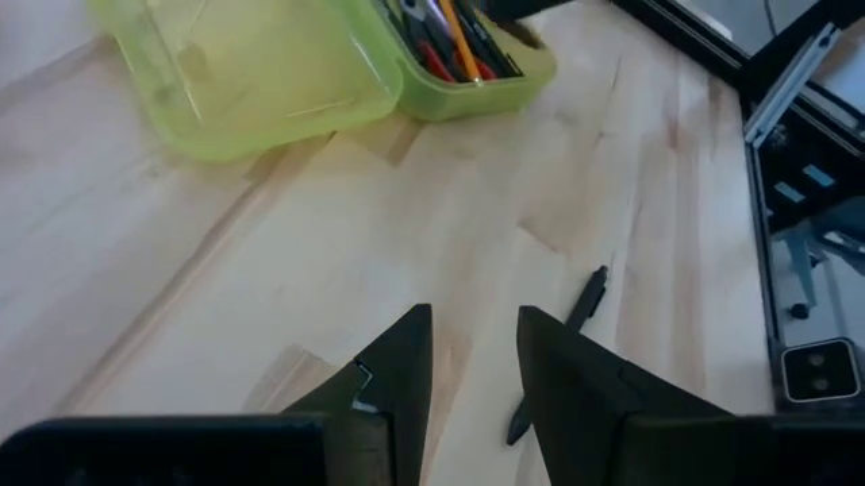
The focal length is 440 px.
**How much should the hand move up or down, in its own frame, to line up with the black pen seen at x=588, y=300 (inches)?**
2.9 inches down

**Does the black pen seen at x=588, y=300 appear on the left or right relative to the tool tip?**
Right

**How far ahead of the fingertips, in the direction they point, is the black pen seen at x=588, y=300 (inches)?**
Around 6.2 inches

